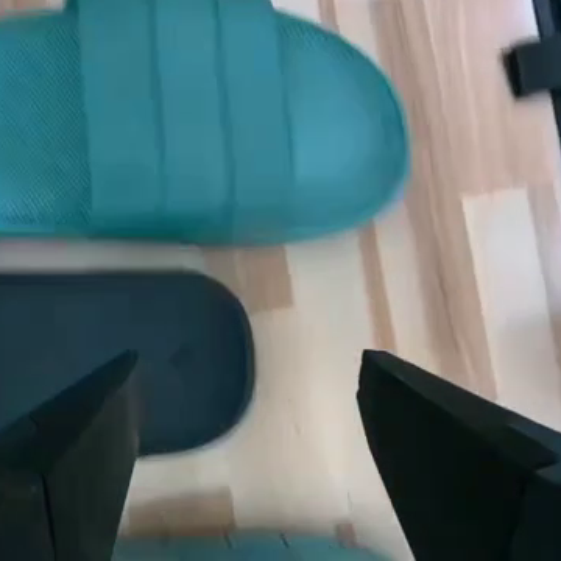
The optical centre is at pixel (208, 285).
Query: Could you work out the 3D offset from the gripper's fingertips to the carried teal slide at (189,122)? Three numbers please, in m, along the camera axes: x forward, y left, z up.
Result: (0.057, 0.016, 0.073)
